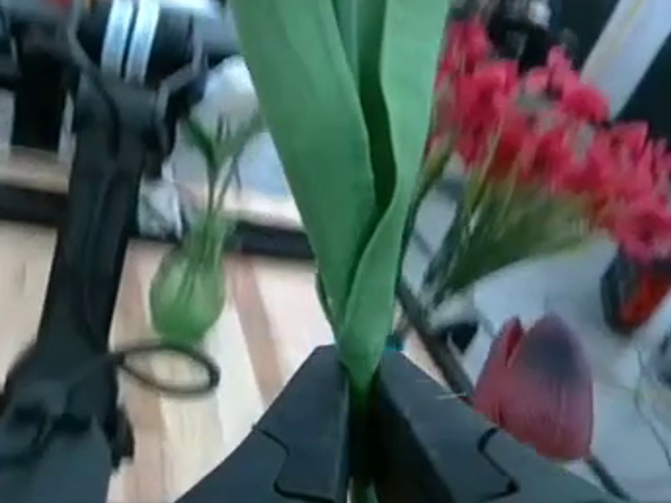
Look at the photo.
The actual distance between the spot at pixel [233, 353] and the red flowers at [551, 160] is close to 14.2 inches.
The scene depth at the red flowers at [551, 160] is 16.5 inches.
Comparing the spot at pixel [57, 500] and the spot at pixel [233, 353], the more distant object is the spot at pixel [233, 353].
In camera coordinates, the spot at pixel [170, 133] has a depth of 15.3 inches.
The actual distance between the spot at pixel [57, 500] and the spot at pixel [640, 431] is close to 100.8 inches.
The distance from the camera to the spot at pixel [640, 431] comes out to 94.7 inches.
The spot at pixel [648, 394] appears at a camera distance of 105.4 inches.
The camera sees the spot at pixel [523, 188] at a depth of 17.2 inches.
